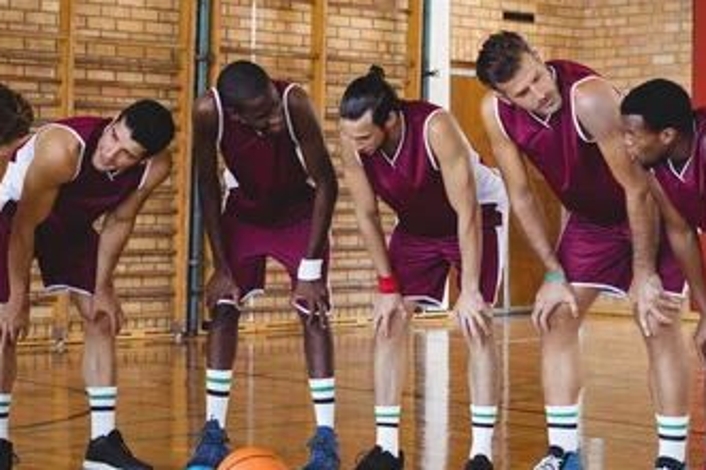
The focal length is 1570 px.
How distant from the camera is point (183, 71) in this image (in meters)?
10.9

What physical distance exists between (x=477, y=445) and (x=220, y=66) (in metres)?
6.39

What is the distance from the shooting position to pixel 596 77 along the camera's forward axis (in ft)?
15.9

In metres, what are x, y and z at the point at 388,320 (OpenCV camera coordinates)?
(0.12, 0.28, 5.27)

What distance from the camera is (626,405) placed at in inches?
299

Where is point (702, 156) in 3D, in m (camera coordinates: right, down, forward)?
(0.97, -0.22, 4.40)

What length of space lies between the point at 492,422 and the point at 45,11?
6.04m

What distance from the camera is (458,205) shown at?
501 cm

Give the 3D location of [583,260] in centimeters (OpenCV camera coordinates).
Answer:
(74, 8, 507)

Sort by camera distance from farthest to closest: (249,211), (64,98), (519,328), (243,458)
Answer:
(519,328) → (64,98) → (249,211) → (243,458)

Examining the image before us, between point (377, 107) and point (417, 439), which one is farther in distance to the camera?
point (417, 439)

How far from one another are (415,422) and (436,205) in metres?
1.95

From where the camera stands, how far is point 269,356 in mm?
9854

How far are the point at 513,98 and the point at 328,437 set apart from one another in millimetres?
1395

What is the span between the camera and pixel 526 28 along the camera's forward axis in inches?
529

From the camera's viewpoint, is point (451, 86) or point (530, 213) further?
point (451, 86)

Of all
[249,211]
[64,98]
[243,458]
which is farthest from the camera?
[64,98]

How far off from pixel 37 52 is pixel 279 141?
17.6 ft

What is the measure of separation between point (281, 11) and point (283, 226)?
6366mm

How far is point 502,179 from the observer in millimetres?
5166

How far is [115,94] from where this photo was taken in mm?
10681

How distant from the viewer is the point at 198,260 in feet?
35.8

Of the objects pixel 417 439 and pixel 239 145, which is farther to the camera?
pixel 417 439
